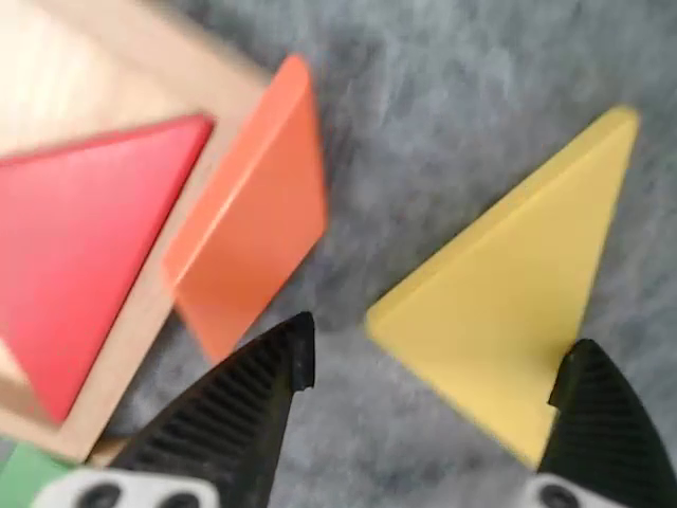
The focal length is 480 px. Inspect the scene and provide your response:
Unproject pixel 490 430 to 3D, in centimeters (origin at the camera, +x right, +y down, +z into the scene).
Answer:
(4.1, 4.7, 12.6)

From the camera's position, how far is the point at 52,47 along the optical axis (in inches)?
3.51

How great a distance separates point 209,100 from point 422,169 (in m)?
0.045

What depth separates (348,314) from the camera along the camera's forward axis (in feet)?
0.392

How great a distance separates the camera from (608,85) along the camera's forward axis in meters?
0.091

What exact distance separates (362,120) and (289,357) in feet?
0.176

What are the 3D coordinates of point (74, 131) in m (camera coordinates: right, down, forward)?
(-0.052, -0.024, 0.098)

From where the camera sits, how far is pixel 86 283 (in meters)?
0.106

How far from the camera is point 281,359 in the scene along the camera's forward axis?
104mm

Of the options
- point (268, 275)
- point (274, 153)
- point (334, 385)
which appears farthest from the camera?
point (334, 385)

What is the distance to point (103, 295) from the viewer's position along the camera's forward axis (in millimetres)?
107

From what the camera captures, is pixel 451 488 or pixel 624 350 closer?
pixel 624 350

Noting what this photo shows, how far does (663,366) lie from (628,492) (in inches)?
2.34

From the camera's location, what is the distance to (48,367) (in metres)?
0.118

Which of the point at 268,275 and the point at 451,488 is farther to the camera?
the point at 451,488

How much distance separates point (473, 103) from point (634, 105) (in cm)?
3.0

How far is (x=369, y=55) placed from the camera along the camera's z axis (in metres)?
0.091

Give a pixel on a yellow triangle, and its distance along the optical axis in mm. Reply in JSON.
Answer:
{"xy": [519, 319], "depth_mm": 110}
